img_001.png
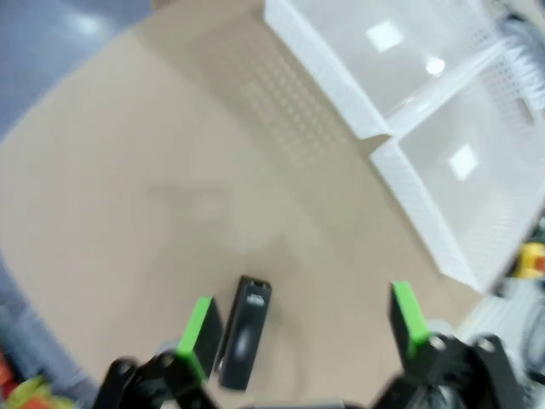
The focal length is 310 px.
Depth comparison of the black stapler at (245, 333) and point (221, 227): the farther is point (221, 227).
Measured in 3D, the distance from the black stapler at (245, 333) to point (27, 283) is 26.9 cm.
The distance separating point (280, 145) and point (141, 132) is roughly 15.4 cm.
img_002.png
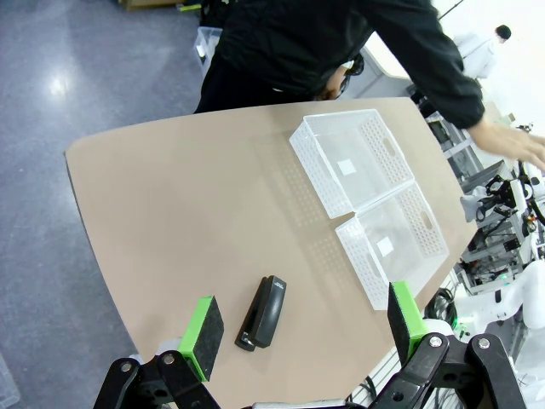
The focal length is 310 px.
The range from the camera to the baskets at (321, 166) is 59.5 cm.
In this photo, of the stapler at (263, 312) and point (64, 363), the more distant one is point (64, 363).
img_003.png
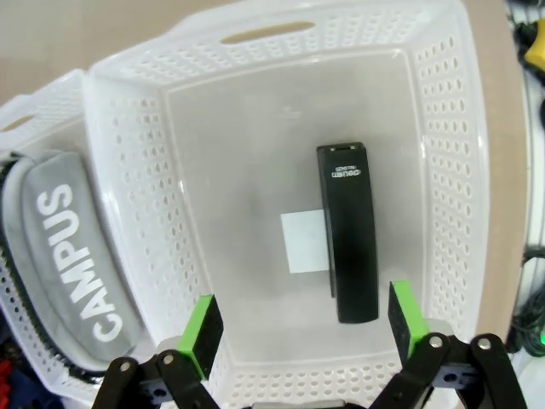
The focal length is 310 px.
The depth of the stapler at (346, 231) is 18.0 cm.
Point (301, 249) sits 23.7 cm from the camera.
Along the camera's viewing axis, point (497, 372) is 6.5 cm out.
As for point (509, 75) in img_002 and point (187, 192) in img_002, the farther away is point (509, 75) in img_002.
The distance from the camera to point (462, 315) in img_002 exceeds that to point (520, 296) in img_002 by 17.0 cm.
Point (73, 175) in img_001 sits 29.3 cm from the camera.
